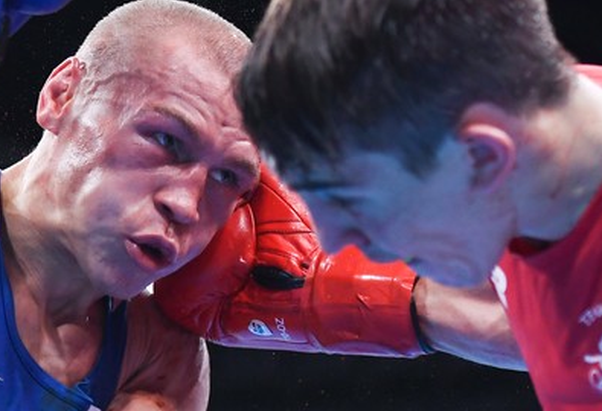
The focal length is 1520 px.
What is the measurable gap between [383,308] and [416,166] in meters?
0.86

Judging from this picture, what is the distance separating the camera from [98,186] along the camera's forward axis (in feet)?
7.36

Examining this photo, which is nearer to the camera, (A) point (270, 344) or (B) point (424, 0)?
(B) point (424, 0)

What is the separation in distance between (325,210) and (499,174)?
0.20 metres

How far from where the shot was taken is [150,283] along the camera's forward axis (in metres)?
2.28

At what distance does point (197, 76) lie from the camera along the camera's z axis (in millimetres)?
2293

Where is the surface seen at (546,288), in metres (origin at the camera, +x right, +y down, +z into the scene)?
(0.27, 0.09, 1.70)

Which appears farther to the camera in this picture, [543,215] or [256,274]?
[256,274]

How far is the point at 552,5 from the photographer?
35.7 feet

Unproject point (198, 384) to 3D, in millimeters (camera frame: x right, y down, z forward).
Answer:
(-167, 293, 2484)

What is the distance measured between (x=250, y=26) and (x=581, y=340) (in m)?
2.61

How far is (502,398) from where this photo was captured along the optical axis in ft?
34.6

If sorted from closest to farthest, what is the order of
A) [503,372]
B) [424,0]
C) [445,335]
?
1. [424,0]
2. [445,335]
3. [503,372]

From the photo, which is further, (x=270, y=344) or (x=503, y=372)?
(x=503, y=372)

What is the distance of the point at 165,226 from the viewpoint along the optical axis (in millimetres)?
2227

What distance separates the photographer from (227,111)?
2292mm

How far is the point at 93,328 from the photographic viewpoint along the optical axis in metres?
2.38

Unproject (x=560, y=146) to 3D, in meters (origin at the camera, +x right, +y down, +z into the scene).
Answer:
(0.28, -0.06, 1.63)

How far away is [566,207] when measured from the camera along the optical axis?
1.65m

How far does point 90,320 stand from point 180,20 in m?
0.49

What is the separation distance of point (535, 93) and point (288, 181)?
278 mm

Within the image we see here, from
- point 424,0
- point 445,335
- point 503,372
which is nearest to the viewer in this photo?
point 424,0

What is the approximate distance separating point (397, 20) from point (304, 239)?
1015mm
